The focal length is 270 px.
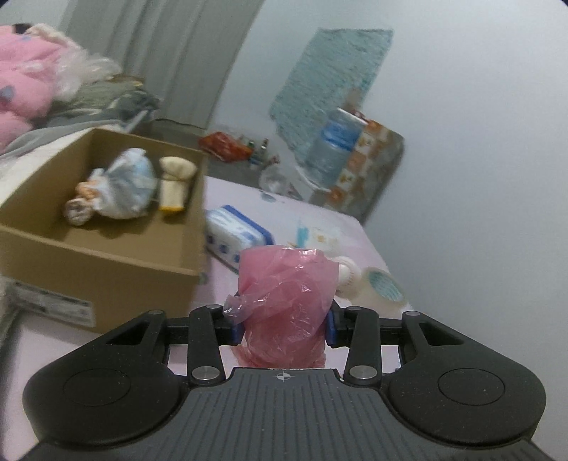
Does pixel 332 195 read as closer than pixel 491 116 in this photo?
No

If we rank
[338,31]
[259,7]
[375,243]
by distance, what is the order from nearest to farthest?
[375,243] < [338,31] < [259,7]

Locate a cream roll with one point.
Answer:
(175,185)

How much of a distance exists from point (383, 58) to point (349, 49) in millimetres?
431

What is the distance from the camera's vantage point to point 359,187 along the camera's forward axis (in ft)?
3.81

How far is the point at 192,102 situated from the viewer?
2.46 m

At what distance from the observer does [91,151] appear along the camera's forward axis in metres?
0.35

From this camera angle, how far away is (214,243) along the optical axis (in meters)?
0.38

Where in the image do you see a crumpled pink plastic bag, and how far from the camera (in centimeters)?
[287,305], 10.6 centimeters

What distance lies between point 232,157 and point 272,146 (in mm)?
442

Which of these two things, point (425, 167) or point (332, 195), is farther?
point (332, 195)

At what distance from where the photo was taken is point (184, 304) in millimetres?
199

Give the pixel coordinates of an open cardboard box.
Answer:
[105, 255]

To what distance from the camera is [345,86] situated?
1554 millimetres

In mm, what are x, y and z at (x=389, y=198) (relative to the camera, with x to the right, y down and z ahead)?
(496, -159, 1168)

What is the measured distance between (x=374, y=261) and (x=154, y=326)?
589 mm

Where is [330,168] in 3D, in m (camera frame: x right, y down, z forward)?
(0.234, -0.317, 1.279)

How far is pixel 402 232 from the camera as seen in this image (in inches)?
42.22

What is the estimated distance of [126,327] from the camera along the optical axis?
76 mm

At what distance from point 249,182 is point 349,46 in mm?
1294
